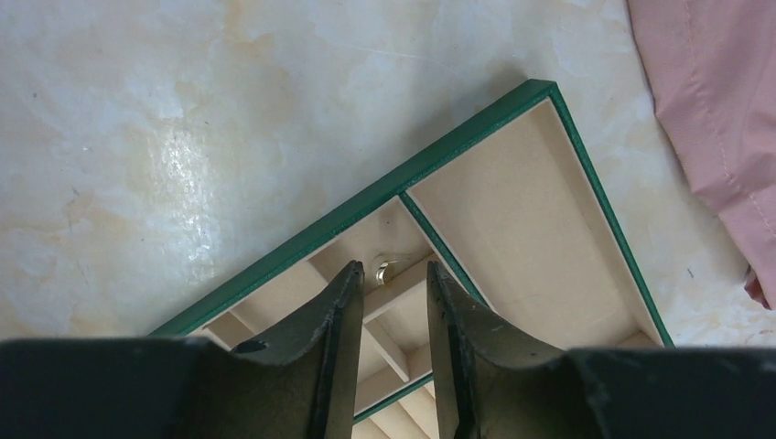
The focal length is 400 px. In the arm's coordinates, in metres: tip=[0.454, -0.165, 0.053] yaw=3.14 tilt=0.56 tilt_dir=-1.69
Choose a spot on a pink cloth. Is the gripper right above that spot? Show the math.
Pink cloth: at (704, 38)
Where the gripper would land: (389, 243)
Gap right in the image ≈ 0.126 m
Gap up in the image ≈ 0.085 m
Image right, in the arm's axes = (cos(yaw), sin(yaw)) = (cos(3.14), sin(3.14)) = (-1.000, 0.002)
Image up, in the arm's axes = (-sin(yaw), cos(yaw)) = (-0.002, -1.000)
Move = gap right × image right + gap up × image up = 0.126 × (-1.000, 0.002) + 0.085 × (-0.002, -1.000) = (-0.126, -0.085) m
New position = tip + move = (0.454, -0.165) + (-0.126, -0.085) = (0.328, -0.250) m
Length of the move = √((-0.126)² + (-0.085)²) = 0.152 m
Lined up (within 0.02 m)? 0.152 ≥ 0.02, so no
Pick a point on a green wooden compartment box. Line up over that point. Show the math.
Green wooden compartment box: at (491, 205)
Where the gripper would land: (389, 243)
Gap right in the image ≈ 0.046 m
Gap up in the image ≈ 0.016 m
Image right, in the arm's axes = (cos(yaw), sin(yaw)) = (cos(3.14), sin(3.14)) = (-1.000, 0.002)
Image up, in the arm's axes = (-sin(yaw), cos(yaw)) = (-0.002, -1.000)
Move = gap right × image right + gap up × image up = 0.046 × (-1.000, 0.002) + 0.016 × (-0.002, -1.000) = (-0.046, -0.016) m
New position = tip + move = (0.454, -0.165) + (-0.046, -0.016) = (0.408, -0.181) m
Length of the move = √((-0.046)² + (-0.016)²) = 0.049 m
Already lined up (within 0.02 m)? 0.049 ≥ 0.02, so no
